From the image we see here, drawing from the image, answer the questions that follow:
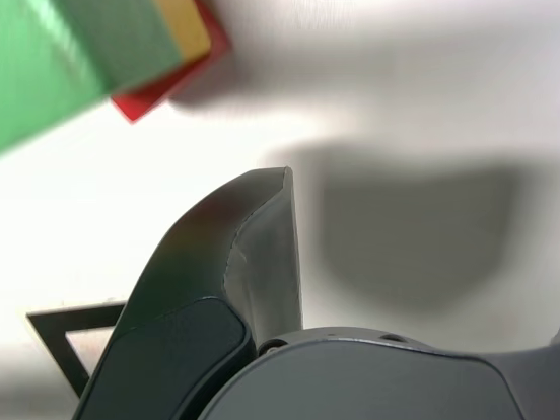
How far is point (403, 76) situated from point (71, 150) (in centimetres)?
15.9

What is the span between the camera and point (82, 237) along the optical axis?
21.7 cm

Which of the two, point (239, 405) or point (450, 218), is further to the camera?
point (450, 218)

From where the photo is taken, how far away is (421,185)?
0.189 m

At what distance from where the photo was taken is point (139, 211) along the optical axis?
20.6cm

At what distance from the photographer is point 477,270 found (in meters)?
0.209

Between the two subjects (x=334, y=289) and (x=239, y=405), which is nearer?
(x=239, y=405)

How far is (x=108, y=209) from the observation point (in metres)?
0.207

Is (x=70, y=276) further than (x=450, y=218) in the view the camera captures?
Yes

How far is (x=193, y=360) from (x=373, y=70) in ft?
0.470

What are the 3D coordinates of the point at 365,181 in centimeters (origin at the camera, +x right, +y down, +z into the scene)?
(4.1, -1.4, 19.0)

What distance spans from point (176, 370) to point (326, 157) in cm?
13.9

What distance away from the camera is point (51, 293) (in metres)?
0.236

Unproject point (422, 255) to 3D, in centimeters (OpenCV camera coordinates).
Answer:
(7.5, 2.4, 20.7)

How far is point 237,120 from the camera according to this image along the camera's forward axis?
0.181 meters

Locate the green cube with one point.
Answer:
[28, 55]

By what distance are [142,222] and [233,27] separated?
10.8 cm

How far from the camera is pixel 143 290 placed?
0.079 m
